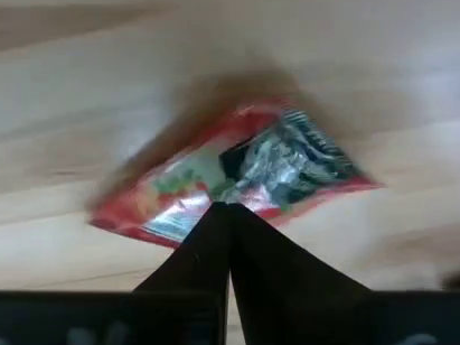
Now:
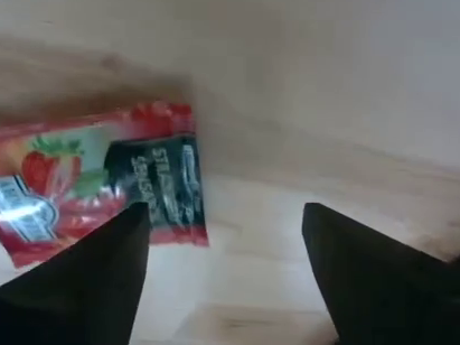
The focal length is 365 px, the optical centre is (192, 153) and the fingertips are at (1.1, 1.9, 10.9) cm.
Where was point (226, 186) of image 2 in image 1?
[376, 143]
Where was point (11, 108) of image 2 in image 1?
[149, 151]
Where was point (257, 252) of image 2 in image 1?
[430, 184]
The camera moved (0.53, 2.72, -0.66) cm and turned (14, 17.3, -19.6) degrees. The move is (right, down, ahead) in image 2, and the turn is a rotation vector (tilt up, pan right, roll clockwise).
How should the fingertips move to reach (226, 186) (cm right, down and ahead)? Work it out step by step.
Same point in image 1: (376, 143)
Lens distortion: small
Without the rotation = (376, 143) rotated by (-14, -17.3, 19.6) degrees = (237, 271)
Shift in y = 271 - 186 = 85 px
Pixels from centre = 271 - 153 = 118 px
Depth = (focal length * move down - pixels from centre * move ahead) / shift = (365 * 2.72 - 118 * (-0.66)) / 85 = (992.8 - (-77.88)) / 85 = 1070.68 / 85 = 12.6 cm
Right of the camera = (x - centre x) * depth / focal length = (226 - 192) * 12.6 / 365 = 1.2 cm
Down from the camera = (y - centre y) * depth / focal length = (186 - 153) * 12.6 / 365 = 1.1 cm
From the fingertips = (right, down, depth) - fingertips = (1.2, 1.1, 12.6) - (1.1, 1.9, 10.9) = (0.1, -0.8, 1.7) cm
Would closing now pinch that exact spot? no
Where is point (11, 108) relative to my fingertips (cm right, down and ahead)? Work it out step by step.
Same point in image 1: (149, 151)
Lens distortion: small
Without the rotation = (149, 151) rotated by (-14, -17.3, 19.6) degrees = (16, 208)
Shift in y = 208 - 108 = 100 px
Pixels from centre = 208 - 153 = 55 px
Depth = (focal length * move down - pixels from centre * move ahead) / shift = (365 * 2.72 - 55 * (-0.66)) / 100 = (992.8 - (-36.3)) / 100 = 1029.1 / 100 = 10.3 cm
Right of the camera = (x - centre x) * depth / focal length = (11 - 192) * 10.3 / 365 = -5.1 cm
Down from the camera = (y - centre y) * depth / focal length = (108 - 153) * 10.3 / 365 = -1.3 cm
From the fingertips = (right, down, depth) - fingertips = (-5.1, -1.3, 10.3) - (1.1, 1.9, 10.9) = (-6.2, -3.2, -0.6) cm
Would closing now pinch that exact spot? no
